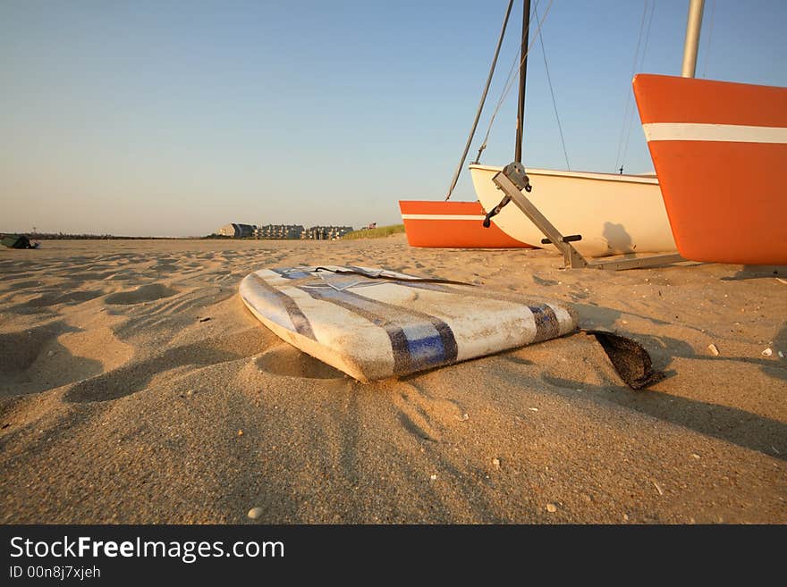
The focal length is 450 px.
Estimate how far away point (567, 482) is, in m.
0.926
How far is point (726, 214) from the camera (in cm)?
194.3
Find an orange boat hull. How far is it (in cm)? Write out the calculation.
Pixel: (452, 226)
Edges: (401, 215), (531, 247)
Apparent size = sqrt((531 - 401)^2 + (247 - 215)^2) = 134 px
Actual size ≈ 128.8 cm
Depth = focal length * actual size / apparent size = 450 * 128.8 / 134 = 432.5 cm
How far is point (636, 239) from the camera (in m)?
3.001
